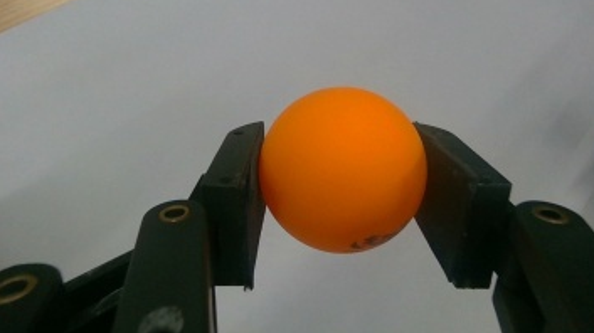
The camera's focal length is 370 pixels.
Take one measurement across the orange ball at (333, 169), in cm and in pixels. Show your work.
True size ~ 4.0 cm
Edge pixels: (259, 169), (426, 169)
Apparent size = 426 - 259 = 167 px
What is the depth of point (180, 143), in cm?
25.0
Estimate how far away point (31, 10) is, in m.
0.29
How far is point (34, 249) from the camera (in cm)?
21.0
